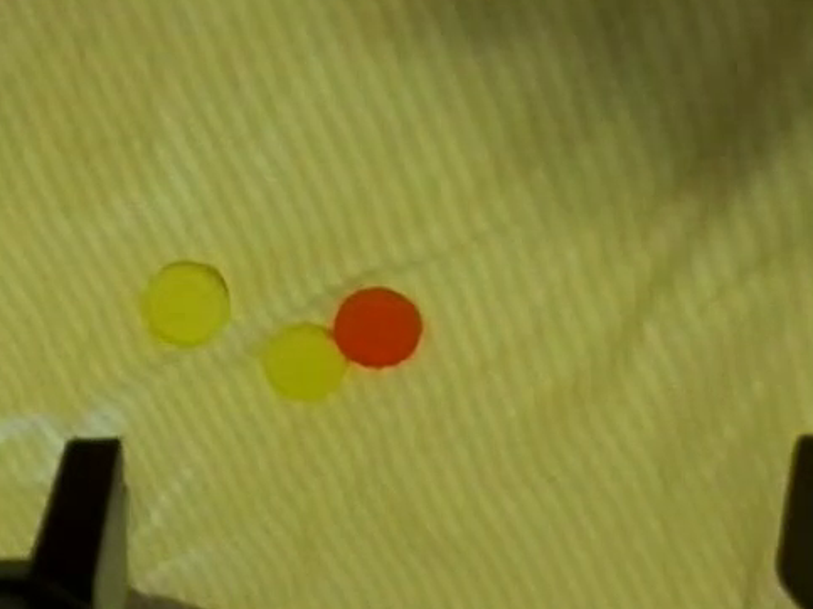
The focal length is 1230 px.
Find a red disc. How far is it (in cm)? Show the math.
Location: (377, 325)
Opposite edges: (332, 328), (421, 328)
Size in pixels = 421 − 332 = 89 px
True size ≈ 3.3 cm
Depth = focal length × true size ÷ size in pixels = 1230 × 3.3 ÷ 89 = 45.6 cm
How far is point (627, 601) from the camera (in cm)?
49.1
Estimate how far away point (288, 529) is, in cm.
51.3
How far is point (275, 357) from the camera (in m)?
0.48
